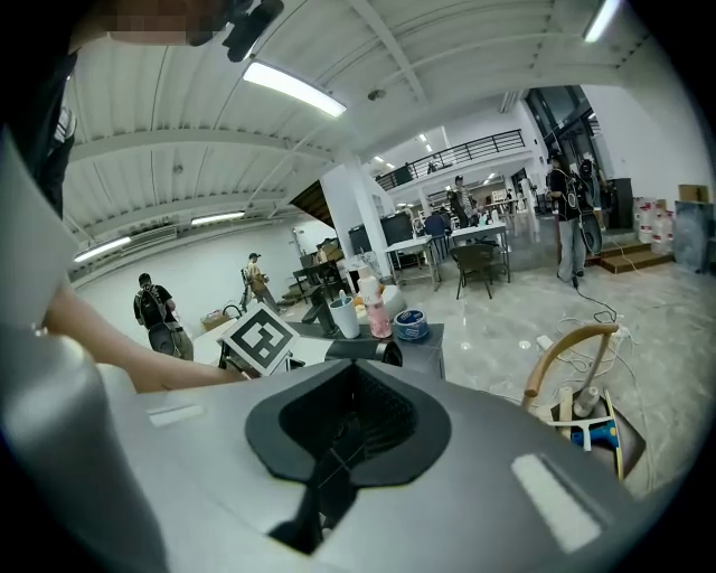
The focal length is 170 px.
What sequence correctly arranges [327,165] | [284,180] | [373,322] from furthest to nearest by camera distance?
1. [284,180]
2. [327,165]
3. [373,322]

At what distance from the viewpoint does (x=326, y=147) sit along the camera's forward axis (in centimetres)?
255.8

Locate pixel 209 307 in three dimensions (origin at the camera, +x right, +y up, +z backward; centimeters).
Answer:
(-382.8, -70.1, -356.7)

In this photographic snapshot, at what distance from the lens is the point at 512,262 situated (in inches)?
77.54

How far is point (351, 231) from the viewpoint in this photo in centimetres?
336.3

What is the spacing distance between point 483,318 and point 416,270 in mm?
1447

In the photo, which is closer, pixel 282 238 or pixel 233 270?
pixel 233 270

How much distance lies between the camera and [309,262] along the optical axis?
4.243m

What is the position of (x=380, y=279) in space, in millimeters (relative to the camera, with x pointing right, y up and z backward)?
(449, 22, -3071)

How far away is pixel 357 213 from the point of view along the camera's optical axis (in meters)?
3.927

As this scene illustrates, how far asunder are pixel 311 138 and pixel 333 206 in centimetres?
146.2

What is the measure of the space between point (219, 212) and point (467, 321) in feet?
16.570

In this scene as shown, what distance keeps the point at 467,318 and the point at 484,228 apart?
3.787ft

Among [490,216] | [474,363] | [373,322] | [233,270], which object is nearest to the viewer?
[373,322]

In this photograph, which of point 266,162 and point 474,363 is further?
point 266,162

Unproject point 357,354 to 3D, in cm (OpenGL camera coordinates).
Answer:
(0.2, -11.4, -24.8)

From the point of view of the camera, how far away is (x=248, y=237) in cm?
444.1

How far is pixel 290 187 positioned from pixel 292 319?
3012 millimetres

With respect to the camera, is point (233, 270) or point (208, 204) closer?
point (208, 204)

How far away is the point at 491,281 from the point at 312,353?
2.396m

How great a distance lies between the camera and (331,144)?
8.293 feet

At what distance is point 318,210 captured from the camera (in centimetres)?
465.2

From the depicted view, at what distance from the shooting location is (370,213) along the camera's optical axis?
279.6cm
